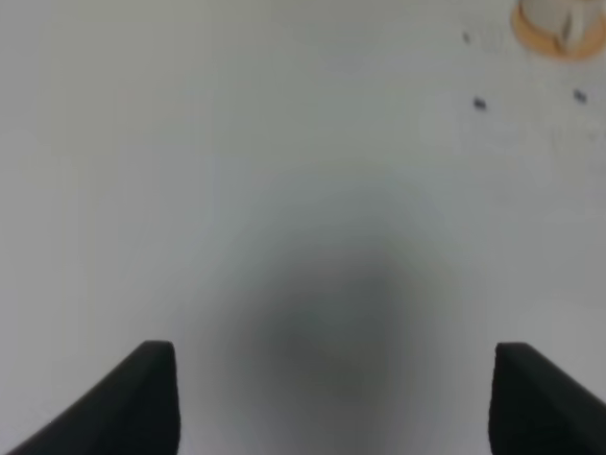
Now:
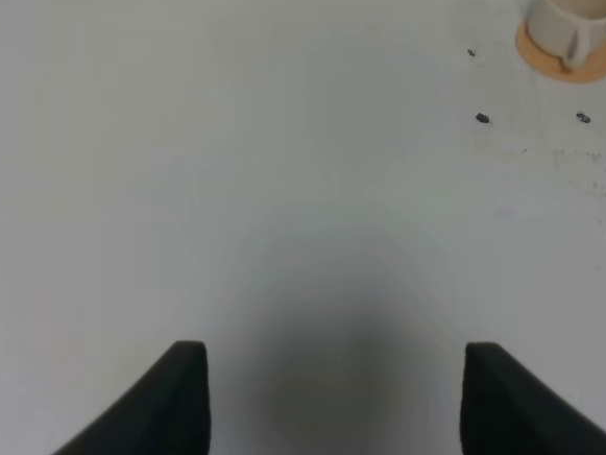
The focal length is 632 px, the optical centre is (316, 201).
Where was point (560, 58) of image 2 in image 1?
[555, 39]
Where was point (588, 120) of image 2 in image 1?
[585, 98]
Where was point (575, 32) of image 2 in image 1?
[568, 13]
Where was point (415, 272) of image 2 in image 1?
[422, 264]
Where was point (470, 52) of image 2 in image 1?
[465, 36]
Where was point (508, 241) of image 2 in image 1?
[510, 227]
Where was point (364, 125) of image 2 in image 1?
[365, 120]
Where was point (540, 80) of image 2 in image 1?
[536, 61]
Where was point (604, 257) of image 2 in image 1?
[604, 236]
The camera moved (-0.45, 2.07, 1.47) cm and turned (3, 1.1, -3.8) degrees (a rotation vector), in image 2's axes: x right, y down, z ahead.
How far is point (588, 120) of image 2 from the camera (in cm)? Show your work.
Match in image 1: (585, 98)
Lens distortion: small
Corrected for the turn = (585, 98) rotated by (-3, -1.1, 3.8) degrees = (574, 150)
Parallax in y = 150 - 120 = 30 px
Pixels from centre = 150 - 201 = -51 px
Depth = (focal length * move down - pixels from centre * move ahead) / parallax = (632 * 2.07 - (-51) * 1.47) / 30 = (1308.24 - (-74.97)) / 30 = 1383.21 / 30 = 46.1 cm
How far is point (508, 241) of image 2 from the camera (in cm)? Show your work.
Match in image 1: (510, 227)
Lens distortion: small
Corrected for the turn = (510, 227) rotated by (-3, -1.1, 3.8) degrees = (494, 272)
Parallax in y = 272 - 241 = 31 px
Pixels from centre = 272 - 201 = 71 px
Depth = (focal length * move down - pixels from centre * move ahead) / parallax = (632 * 2.07 - 71 * 1.47) / 31 = (1308.24 - 104.37) / 31 = 1203.87 / 31 = 38.8 cm
